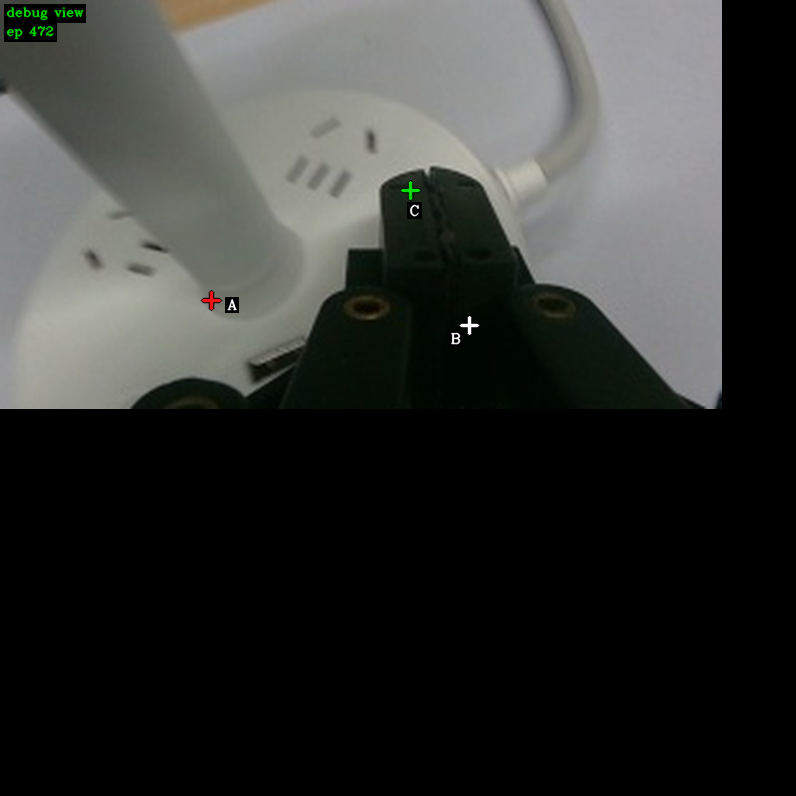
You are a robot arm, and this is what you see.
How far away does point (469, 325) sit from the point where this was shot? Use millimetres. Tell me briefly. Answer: Close to 78 mm.
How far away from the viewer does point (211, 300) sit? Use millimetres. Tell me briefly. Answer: Looks like 114 mm.
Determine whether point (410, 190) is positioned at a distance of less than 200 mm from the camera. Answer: Yes
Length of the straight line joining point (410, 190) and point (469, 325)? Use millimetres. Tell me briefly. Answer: I get 29 mm.
